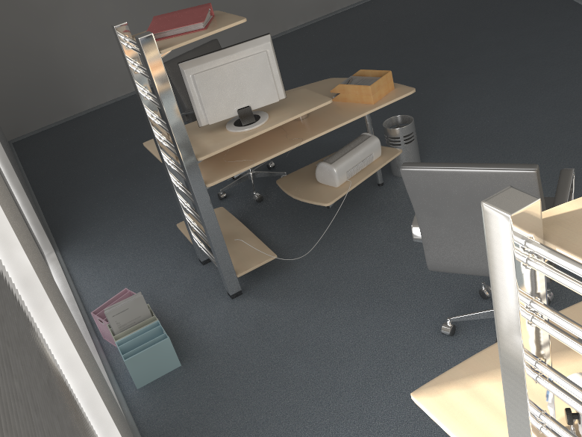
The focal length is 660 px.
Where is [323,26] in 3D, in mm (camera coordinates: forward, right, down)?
(8217, 405, -2399)

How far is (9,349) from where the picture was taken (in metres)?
1.20

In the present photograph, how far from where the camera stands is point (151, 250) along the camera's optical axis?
452 cm

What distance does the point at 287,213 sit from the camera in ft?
14.8

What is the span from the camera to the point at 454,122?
5.06 metres

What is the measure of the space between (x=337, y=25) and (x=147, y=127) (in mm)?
2906

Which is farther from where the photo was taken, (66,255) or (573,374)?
(66,255)

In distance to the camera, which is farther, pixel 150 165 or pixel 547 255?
pixel 150 165

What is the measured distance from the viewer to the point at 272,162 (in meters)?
5.12

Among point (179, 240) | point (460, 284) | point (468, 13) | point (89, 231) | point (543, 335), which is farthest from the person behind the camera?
point (468, 13)

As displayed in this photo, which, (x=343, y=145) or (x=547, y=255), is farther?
(x=343, y=145)

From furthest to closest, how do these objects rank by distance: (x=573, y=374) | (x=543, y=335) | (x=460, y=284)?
1. (x=460, y=284)
2. (x=573, y=374)
3. (x=543, y=335)

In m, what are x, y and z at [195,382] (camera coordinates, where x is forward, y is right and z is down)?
(3.31, -0.48, 0.81)

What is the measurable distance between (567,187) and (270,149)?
1620 millimetres

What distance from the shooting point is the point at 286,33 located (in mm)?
8333

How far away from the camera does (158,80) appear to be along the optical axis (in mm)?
3147

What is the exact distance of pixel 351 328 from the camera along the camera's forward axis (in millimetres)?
3369

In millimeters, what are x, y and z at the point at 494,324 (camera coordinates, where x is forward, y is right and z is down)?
(3157, 957, 498)

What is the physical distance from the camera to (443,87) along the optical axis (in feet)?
18.6

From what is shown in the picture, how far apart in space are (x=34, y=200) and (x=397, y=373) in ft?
12.7

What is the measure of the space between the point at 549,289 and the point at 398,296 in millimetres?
738

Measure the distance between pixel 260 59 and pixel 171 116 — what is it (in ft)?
2.02

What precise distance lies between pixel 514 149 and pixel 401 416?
2.37 m
